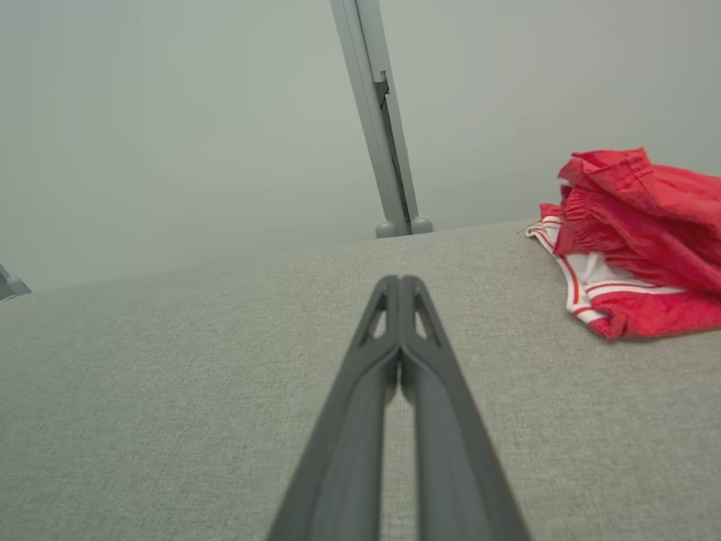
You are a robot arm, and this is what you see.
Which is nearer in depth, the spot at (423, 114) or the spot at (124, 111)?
the spot at (423, 114)
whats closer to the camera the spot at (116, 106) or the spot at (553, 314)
the spot at (553, 314)
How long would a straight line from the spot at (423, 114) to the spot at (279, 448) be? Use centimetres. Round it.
roughly 54 cm
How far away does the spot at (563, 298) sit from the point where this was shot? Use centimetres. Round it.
roughly 28 cm
